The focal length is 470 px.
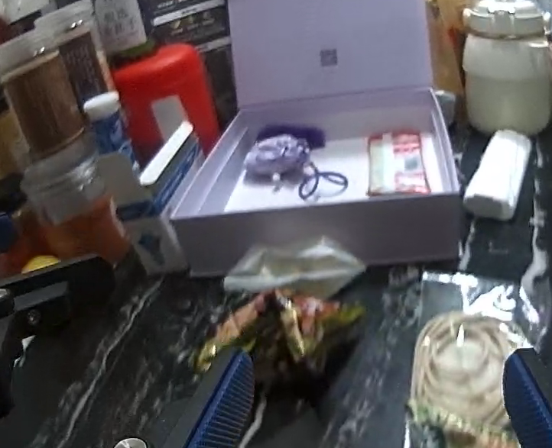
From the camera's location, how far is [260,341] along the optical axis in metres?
0.262

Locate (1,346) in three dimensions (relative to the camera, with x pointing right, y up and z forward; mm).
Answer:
(-68, -28, 98)

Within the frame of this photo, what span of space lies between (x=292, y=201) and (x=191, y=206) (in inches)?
3.93

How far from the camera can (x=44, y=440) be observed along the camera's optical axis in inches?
11.17

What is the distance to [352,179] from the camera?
456 millimetres

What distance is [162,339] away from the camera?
343mm

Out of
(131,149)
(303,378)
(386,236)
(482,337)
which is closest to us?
(482,337)

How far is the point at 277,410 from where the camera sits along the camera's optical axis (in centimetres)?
26.7

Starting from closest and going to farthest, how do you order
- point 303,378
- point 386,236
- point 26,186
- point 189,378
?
point 303,378
point 189,378
point 386,236
point 26,186

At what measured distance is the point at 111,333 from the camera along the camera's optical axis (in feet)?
1.188

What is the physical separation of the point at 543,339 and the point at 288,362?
0.159m

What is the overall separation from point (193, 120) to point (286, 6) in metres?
0.170

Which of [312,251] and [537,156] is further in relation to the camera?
[537,156]

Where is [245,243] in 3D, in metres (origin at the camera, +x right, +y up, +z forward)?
(-0.024, -0.015, 0.364)

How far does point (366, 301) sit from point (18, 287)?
0.244m

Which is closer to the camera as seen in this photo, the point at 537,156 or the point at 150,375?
the point at 150,375

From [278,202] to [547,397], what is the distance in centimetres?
38.5

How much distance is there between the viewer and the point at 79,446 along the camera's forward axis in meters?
0.274

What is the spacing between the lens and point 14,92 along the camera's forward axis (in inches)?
13.37

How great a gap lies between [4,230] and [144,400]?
0.506ft

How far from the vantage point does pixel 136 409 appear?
292mm

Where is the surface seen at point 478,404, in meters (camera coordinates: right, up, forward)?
(0.101, -0.094, 0.212)

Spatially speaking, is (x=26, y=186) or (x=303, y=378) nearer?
(x=303, y=378)
